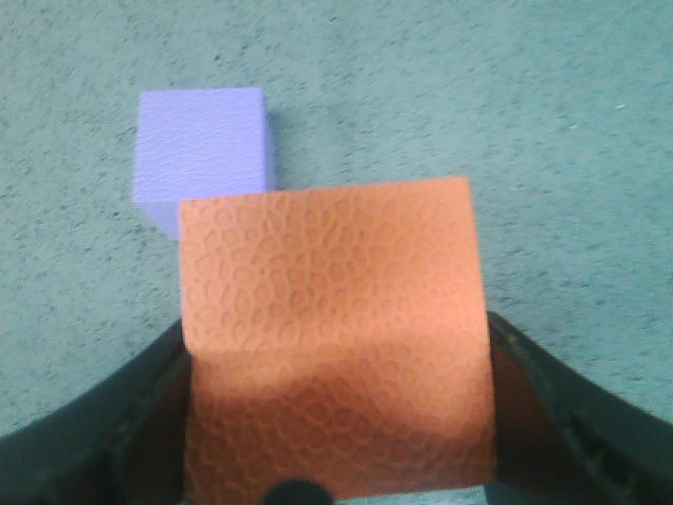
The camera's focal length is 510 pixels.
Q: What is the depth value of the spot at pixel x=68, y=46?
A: Approximately 33.1 centimetres.
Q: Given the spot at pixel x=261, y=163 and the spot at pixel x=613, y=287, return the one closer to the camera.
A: the spot at pixel x=261, y=163
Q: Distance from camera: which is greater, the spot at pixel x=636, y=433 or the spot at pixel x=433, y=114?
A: The spot at pixel x=433, y=114 sits farther back.
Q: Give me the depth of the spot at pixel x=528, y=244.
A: I'd estimate 29.1 centimetres.
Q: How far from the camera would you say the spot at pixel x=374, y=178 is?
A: Maybe 30.2 centimetres.
